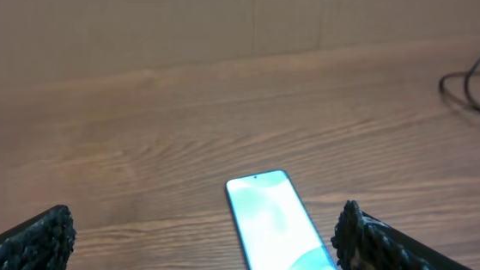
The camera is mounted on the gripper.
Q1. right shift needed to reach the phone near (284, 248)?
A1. Yes

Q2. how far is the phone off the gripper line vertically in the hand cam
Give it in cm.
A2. down 15.1

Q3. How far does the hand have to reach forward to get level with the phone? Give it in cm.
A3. 11.4

